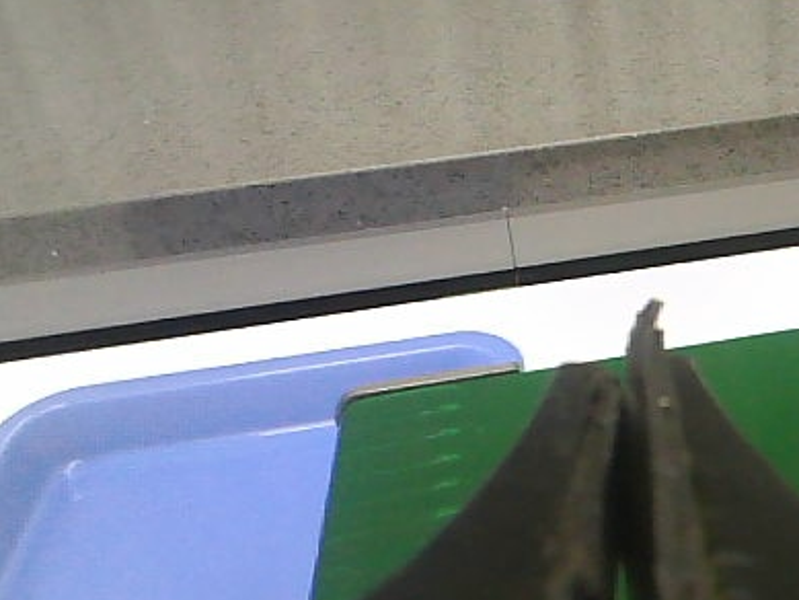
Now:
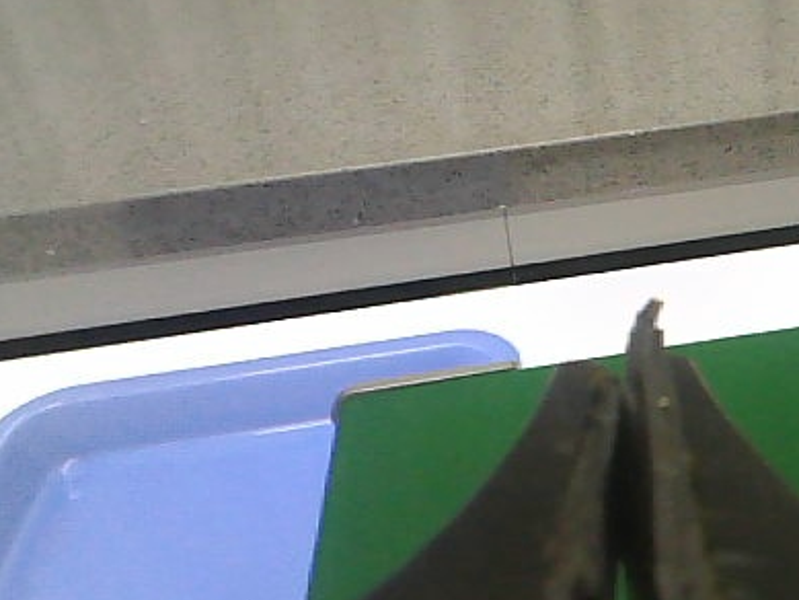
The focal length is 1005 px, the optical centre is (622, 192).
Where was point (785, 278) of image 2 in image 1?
[787, 280]
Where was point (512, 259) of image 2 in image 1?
[515, 261]
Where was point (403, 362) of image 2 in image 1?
[406, 363]
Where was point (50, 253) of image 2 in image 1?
[54, 255]
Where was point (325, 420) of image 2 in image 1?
[329, 421]
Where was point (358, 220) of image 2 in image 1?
[361, 222]
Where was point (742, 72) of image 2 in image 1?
[744, 74]
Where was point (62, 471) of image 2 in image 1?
[65, 472]
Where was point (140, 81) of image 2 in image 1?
[144, 82]
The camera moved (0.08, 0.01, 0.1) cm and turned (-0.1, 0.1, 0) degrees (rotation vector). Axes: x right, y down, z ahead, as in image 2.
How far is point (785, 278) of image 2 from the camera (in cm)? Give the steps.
Match in image 1: (787, 280)
Lens distortion: small
Without the rotation = (787, 280) rotated by (0.1, -0.1, 0) degrees = (785, 278)
Disparity in x = 785 − 785 = 0 px, too small to triangulate
Depth by eye ≈ 60.3 cm
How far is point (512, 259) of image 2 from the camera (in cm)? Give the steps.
Match in image 1: (515, 261)
Lens distortion: small
Without the rotation = (515, 261) rotated by (0.1, -0.1, 0) degrees = (513, 259)
Disparity in x = 513 − 512 = 1 px, too small to triangulate
Depth by eye ≈ 61.8 cm
